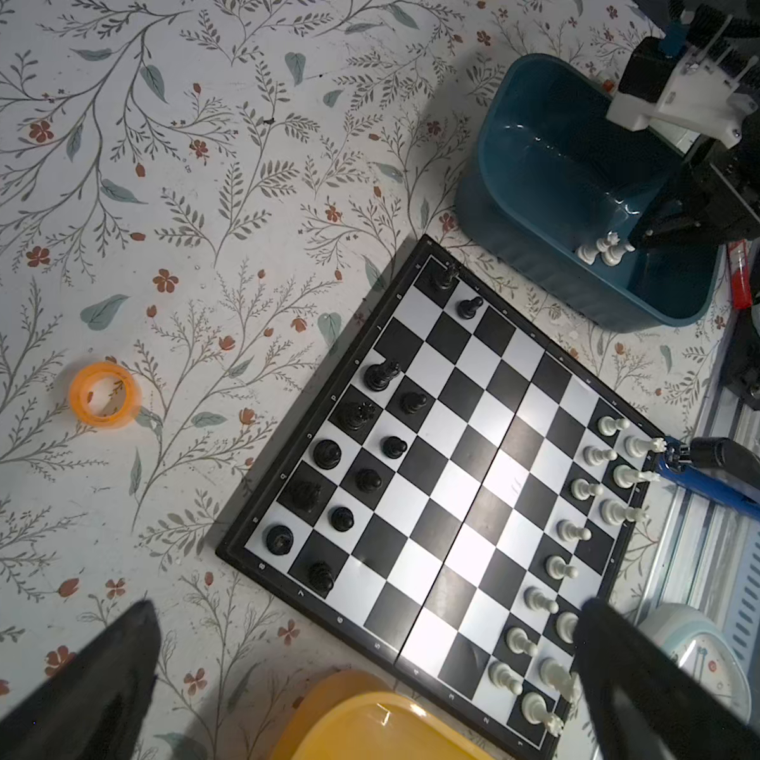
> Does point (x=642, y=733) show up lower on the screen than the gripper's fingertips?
yes
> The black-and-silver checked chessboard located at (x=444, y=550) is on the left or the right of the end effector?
right
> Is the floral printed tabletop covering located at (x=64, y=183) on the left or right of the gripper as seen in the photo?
left
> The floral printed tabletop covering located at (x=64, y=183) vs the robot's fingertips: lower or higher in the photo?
higher
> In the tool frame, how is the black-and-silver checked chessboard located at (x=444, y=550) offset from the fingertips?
right 60 mm, then down 159 mm, then forward 168 mm
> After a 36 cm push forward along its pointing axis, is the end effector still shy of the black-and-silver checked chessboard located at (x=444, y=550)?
no
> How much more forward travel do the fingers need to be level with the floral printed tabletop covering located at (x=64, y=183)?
about 273 mm
